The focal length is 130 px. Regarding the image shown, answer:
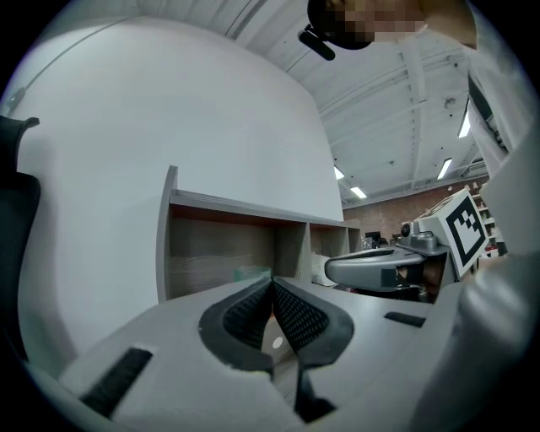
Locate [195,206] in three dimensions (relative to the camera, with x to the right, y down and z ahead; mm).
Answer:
(-107, -13, 164)

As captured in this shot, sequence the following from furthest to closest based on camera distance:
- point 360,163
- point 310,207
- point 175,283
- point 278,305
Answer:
point 360,163
point 310,207
point 175,283
point 278,305

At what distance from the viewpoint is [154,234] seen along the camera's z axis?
0.699 feet

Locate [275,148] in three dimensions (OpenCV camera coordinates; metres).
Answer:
(0.019, -0.286, 0.501)

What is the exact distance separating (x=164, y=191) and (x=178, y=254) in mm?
161

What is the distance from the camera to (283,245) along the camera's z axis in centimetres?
37.8

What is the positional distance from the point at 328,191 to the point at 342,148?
2.036m

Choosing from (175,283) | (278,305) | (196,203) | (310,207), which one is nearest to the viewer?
(278,305)

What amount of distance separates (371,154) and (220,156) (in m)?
3.115

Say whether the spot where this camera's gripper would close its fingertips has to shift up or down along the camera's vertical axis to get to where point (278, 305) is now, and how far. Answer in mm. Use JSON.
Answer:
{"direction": "down", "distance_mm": 21}

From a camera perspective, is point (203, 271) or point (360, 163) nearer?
point (203, 271)

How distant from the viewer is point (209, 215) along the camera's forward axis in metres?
0.225

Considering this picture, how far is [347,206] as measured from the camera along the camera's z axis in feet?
15.556

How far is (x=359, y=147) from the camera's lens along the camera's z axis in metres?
2.003

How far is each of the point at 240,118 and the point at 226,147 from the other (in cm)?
17.0

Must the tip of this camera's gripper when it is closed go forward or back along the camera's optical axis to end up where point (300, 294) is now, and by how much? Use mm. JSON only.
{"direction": "back", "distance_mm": 37}

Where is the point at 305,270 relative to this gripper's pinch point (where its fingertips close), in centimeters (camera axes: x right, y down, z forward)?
(8.3, 9.0, 20.1)

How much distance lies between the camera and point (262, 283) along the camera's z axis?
9.7 centimetres

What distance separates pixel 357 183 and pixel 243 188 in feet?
13.932

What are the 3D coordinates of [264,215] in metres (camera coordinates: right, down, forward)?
(-0.012, 0.000, 0.241)

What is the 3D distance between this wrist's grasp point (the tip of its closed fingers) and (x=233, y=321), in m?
0.061

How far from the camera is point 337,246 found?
0.535 meters

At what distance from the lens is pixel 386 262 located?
8.6 cm

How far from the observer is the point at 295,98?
79.4 centimetres

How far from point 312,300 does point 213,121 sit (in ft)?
1.625

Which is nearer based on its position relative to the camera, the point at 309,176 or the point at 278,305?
the point at 278,305
